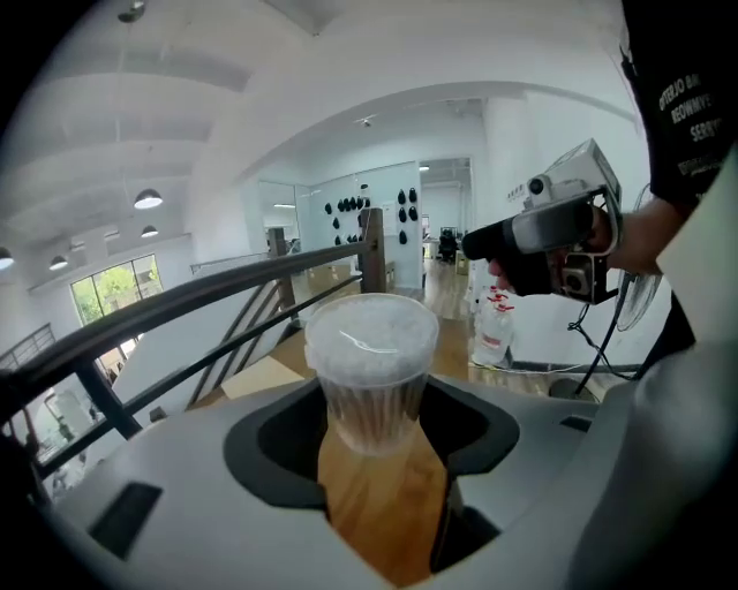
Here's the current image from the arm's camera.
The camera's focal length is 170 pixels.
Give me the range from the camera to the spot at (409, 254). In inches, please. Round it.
125
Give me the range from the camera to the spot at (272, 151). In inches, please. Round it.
58
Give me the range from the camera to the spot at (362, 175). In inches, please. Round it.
118
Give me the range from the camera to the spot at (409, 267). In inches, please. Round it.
128
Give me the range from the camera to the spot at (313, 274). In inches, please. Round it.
145
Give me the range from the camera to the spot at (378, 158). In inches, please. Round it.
108
